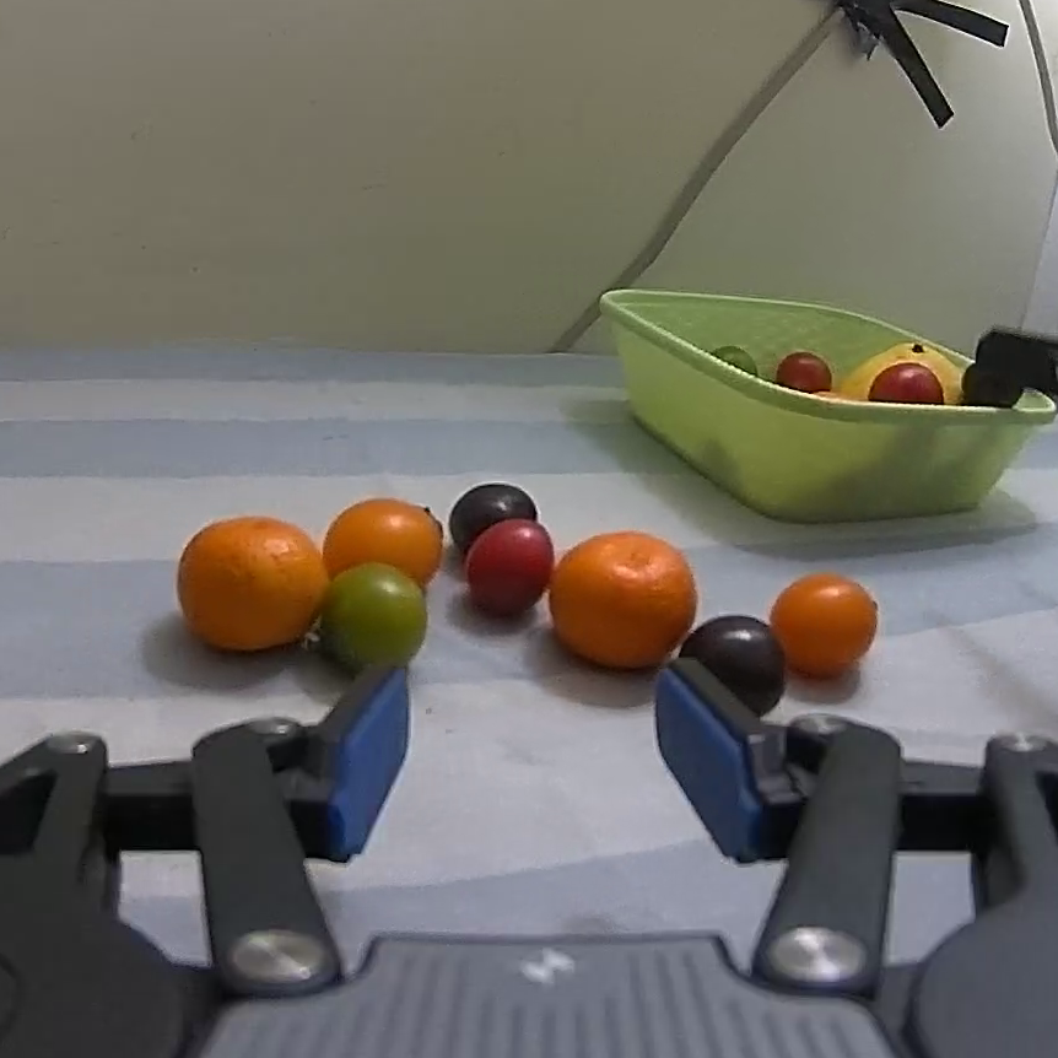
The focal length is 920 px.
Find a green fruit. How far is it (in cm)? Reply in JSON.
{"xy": [376, 617], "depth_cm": 21.0}
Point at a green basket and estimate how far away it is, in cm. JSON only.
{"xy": [843, 468], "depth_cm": 32.4}
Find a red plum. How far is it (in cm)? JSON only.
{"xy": [508, 567], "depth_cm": 24.3}
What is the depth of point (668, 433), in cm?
39.3
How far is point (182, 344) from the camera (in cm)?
45.8
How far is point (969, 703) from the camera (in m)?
0.24
